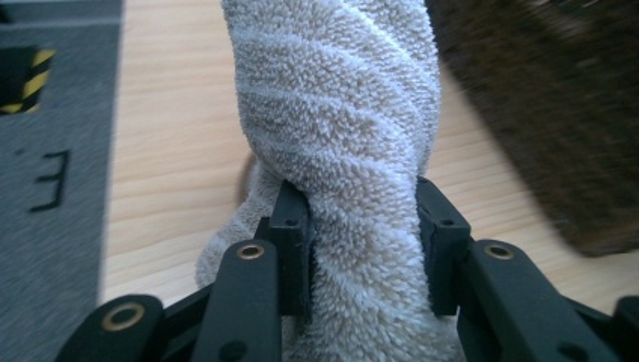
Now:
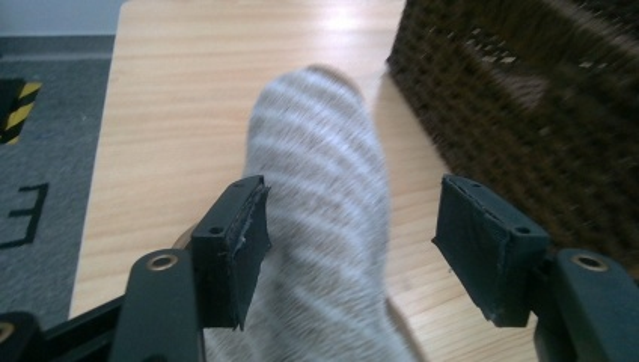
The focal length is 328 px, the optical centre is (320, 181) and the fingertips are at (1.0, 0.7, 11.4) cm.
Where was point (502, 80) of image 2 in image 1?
[544, 8]
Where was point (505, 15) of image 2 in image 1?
out of view
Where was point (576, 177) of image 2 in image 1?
[626, 108]
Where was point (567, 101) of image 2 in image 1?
[619, 25]
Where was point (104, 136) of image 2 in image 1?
[121, 96]
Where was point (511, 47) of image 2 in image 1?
out of view
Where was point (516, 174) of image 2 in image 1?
[554, 112]
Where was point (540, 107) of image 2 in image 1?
[586, 34]
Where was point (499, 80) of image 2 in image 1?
[541, 9]
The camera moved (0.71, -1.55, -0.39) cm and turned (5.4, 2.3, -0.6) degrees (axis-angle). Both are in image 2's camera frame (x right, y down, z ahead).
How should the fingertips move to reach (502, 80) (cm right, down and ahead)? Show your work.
Match in image 1: (544, 8)
Lens distortion: small
Corrected for the turn = (544, 8) rotated by (-5.4, -2.3, 0.6) degrees = (518, 52)
Parallax in y = 52 - 80 = -28 px
Pixels from centre = 52 - 181 = -129 px
Depth = (focal length * move down - pixels from centre * move ahead) / parallax = (328 * (-1.55) - (-129) * (-0.39)) / (-28) = (-508.4 - 50.31) / (-28) = -558.71 / (-28) = 20.0 cm
Right of the camera: about 11.3 cm
Down from the camera: about -6.2 cm
Offset = (right, down, depth) - fingertips = (11.3, -6.2, 20.0) - (1.0, 0.7, 11.4) = (10.3, -6.9, 8.6) cm
Between the fingers? no
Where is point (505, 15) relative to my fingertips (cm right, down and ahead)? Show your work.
Match in image 1: out of view, so can't triangulate
Estimated depth: about 18.8 cm
Right of the camera: about 10.8 cm
Down from the camera: about -9.6 cm
Offset = (right, down, depth) - fingertips = (10.8, -9.6, 18.8) - (1.0, 0.7, 11.4) = (9.8, -10.3, 7.4) cm
Between the fingers? no
